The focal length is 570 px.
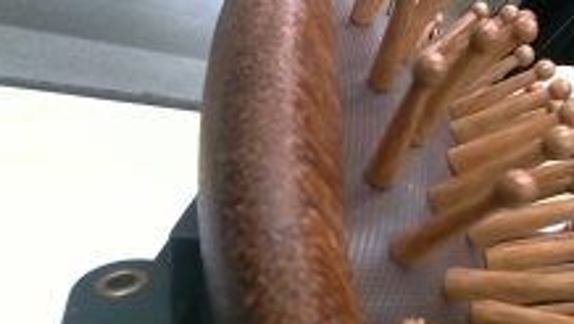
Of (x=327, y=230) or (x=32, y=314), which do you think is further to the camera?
(x=32, y=314)

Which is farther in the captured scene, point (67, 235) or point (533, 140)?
point (67, 235)

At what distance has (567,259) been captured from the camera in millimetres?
85

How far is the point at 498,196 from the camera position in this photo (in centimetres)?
7.9

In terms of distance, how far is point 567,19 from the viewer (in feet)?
3.972

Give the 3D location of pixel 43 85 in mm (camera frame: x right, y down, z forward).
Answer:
(-504, -163, 1280)

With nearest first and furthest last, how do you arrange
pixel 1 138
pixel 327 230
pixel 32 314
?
pixel 327 230 → pixel 32 314 → pixel 1 138

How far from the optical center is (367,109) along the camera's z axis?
9.4cm

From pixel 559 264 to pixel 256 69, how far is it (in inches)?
2.24

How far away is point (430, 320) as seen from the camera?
0.084m

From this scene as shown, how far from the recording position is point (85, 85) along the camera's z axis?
1330mm

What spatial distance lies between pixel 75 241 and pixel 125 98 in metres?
1.152

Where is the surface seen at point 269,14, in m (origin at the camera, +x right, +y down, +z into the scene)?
(-0.002, -0.018, 0.069)

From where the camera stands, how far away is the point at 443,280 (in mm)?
87

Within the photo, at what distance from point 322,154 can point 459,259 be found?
0.038 m

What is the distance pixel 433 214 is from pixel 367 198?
1.2cm

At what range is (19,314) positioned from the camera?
214 mm

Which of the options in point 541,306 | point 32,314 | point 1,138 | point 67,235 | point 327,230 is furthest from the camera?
point 1,138

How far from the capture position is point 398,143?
8.8 centimetres

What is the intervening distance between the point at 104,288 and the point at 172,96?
4.531 feet

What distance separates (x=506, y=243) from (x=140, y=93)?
4.445ft

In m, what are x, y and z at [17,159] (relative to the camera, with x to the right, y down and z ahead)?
(-0.122, -0.002, 0.281)

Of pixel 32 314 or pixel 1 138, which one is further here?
pixel 1 138
